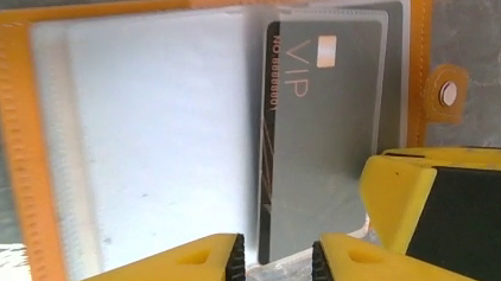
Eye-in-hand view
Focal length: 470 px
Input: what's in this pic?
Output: A dark grey card sits in the clear sleeve of an open orange card holder, with yellow and black gripper parts in the foreground.
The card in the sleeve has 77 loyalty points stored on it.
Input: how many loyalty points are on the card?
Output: 77 points
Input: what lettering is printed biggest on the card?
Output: VIP
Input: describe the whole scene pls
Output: An open orange card holder with stitched edges and a snap tab lies on a grey surface. A dark card sits in a clear sleeve on the right, and the sleeve on the left looks pale and cloudy. Yellow and black gripper parts show along the bottom and right side.
Input: Next: overall length of the grey credit card at [319, 140]. Use m. A rough figure will do.
Output: about 0.09 metres
